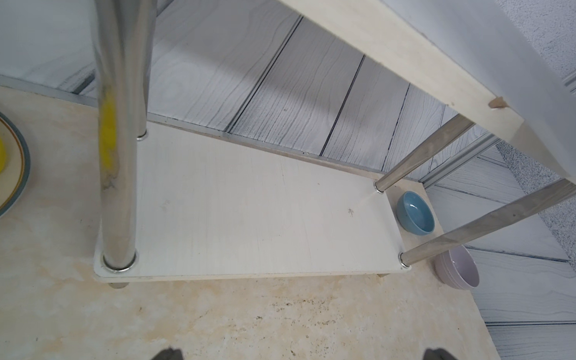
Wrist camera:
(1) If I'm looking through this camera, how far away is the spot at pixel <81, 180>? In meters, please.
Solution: approximately 0.337 meters
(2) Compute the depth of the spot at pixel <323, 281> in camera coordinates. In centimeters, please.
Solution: approximately 44.0 centimeters
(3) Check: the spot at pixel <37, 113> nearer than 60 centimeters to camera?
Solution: yes
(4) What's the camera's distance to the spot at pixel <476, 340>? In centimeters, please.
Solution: approximately 56.8 centimeters
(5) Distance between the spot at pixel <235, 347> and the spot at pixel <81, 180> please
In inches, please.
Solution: approximately 11.0 inches
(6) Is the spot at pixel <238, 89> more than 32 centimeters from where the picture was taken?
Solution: yes
